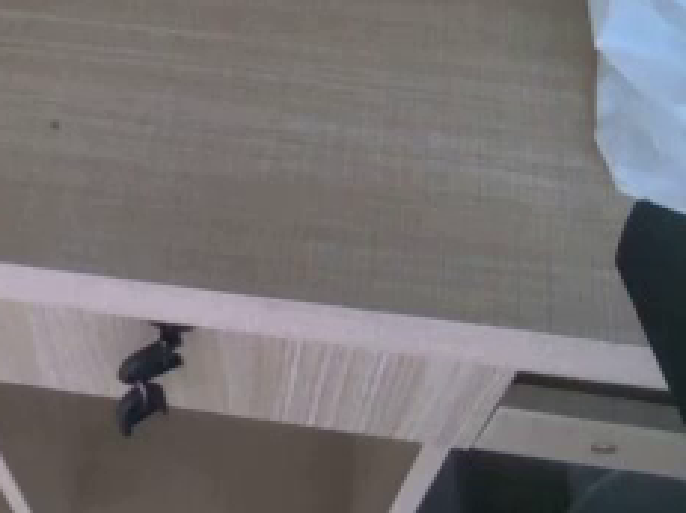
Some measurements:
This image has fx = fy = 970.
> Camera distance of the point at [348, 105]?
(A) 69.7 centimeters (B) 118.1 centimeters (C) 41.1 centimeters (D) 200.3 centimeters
C
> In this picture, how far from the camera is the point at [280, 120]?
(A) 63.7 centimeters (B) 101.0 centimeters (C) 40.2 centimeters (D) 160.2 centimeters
C
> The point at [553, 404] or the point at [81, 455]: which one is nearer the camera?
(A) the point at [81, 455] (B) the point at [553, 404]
B
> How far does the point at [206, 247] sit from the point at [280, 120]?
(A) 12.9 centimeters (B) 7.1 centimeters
B
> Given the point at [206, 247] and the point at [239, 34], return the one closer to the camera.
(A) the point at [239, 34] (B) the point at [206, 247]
B
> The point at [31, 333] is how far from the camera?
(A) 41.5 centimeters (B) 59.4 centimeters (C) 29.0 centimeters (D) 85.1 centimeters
A
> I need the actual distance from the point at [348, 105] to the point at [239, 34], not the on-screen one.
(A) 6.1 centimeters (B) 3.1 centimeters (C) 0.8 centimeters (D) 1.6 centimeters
A
